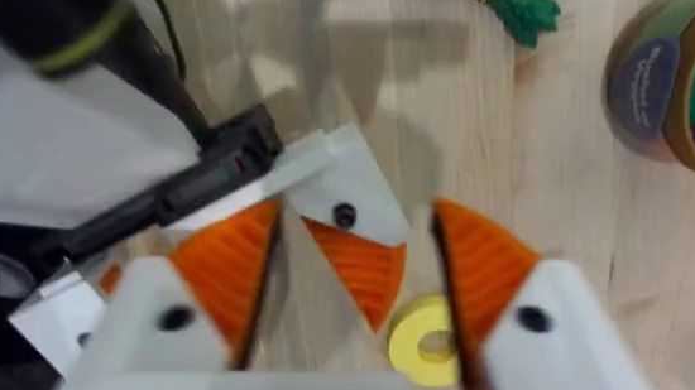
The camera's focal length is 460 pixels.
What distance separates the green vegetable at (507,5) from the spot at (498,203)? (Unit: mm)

Somewhere around 155 mm.

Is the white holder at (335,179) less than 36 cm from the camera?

Yes.

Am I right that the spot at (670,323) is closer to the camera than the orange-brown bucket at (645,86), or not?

No.

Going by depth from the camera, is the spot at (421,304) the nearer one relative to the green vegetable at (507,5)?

No.

